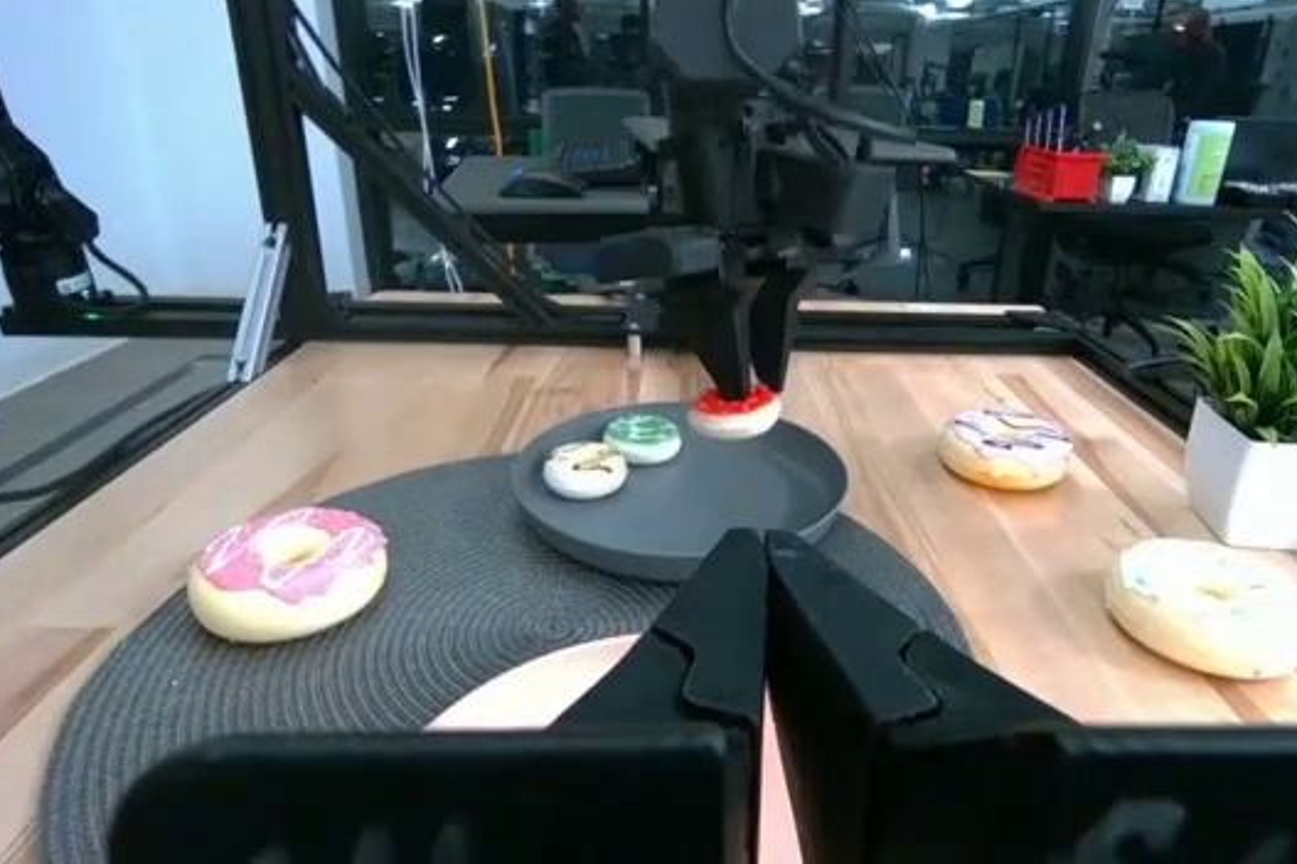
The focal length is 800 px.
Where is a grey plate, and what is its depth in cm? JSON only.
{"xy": [769, 481], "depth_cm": 49.6}
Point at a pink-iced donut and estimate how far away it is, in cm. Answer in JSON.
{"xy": [289, 572], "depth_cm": 35.3}
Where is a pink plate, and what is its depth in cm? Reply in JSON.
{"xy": [522, 700], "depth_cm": 29.4}
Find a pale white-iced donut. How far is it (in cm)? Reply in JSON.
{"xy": [1202, 601], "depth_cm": 35.7}
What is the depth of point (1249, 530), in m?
0.444
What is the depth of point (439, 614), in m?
0.372
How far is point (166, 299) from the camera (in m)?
0.761
